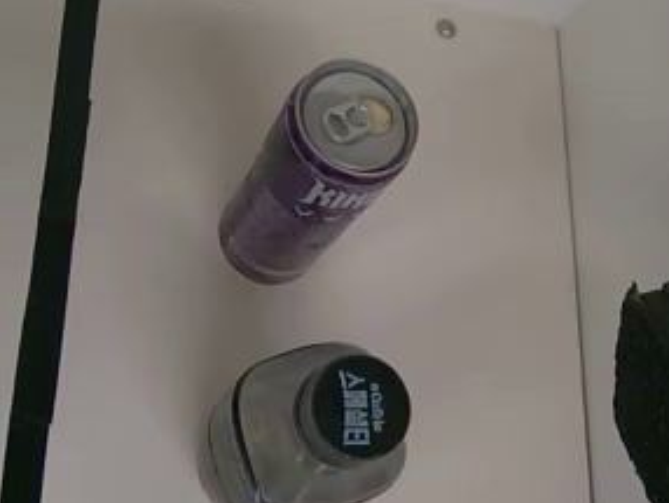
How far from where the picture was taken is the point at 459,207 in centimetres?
56.4

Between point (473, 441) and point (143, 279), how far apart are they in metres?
0.203

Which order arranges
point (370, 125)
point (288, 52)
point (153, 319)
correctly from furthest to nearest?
point (288, 52), point (153, 319), point (370, 125)

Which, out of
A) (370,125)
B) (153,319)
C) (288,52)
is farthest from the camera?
(288,52)

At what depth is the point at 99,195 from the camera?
49.6 cm

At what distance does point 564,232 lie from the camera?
0.582m

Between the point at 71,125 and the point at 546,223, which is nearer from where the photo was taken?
the point at 71,125

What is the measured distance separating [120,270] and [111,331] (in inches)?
1.30

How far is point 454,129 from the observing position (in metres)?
0.582

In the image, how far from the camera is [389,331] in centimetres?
52.2

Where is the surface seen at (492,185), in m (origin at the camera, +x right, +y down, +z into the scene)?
(0.100, -0.041, 0.576)

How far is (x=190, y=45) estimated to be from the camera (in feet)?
1.782

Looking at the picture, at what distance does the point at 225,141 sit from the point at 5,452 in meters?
0.205

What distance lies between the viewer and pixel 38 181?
489mm

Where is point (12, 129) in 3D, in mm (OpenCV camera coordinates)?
(-170, -65, 494)

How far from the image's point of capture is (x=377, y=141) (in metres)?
0.384

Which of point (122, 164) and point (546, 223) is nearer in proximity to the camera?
point (122, 164)

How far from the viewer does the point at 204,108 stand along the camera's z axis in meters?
0.533

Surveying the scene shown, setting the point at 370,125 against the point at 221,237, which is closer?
the point at 370,125

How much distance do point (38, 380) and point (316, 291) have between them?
15.4 centimetres

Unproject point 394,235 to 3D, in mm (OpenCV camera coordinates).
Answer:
(35, -10, 543)

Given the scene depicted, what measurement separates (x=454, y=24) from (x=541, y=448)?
0.280m

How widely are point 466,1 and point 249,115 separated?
0.584 ft
